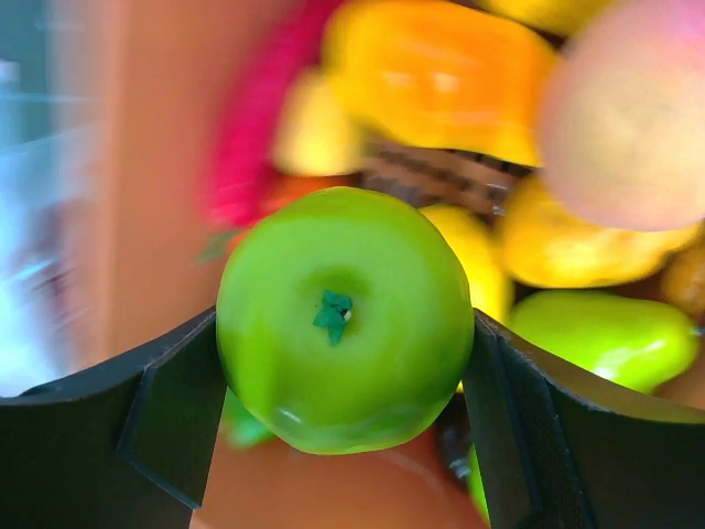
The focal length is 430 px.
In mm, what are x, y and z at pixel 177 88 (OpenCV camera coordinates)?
(-71, -71, 173)

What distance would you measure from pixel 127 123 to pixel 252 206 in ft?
0.219

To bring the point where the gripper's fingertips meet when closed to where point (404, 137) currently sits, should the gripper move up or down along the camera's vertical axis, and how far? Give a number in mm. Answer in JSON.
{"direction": "up", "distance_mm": 79}

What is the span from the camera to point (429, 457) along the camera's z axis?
30.2 centimetres

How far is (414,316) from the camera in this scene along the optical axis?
0.334ft

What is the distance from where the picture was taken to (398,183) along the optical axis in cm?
27.9

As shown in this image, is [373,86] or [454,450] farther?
[454,450]

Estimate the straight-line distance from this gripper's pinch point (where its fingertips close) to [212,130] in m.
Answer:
0.109

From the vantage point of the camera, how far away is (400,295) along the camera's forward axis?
0.102 m

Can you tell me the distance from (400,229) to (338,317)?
27mm

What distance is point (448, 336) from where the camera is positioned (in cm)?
10.6

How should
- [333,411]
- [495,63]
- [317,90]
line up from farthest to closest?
[317,90]
[495,63]
[333,411]

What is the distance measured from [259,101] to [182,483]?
0.523ft

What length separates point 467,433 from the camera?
266 millimetres

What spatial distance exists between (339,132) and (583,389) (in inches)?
7.02

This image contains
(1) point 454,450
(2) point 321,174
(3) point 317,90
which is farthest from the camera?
(1) point 454,450

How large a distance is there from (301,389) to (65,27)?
1.302 feet

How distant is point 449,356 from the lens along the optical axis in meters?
0.107

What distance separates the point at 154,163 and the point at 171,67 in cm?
3.8

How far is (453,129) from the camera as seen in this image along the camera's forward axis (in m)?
0.197

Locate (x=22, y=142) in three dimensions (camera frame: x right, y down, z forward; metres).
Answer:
(-0.315, -0.115, 0.405)

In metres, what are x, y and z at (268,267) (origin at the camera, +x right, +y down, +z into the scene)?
(-0.021, 0.001, 0.106)

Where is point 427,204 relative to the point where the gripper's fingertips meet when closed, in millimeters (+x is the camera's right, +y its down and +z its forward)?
(50, -56, 127)

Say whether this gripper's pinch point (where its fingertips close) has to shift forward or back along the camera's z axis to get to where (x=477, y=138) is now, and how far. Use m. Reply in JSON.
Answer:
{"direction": "forward", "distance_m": 0.050}

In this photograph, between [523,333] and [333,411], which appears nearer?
[333,411]

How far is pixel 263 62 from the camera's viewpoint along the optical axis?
0.653 feet
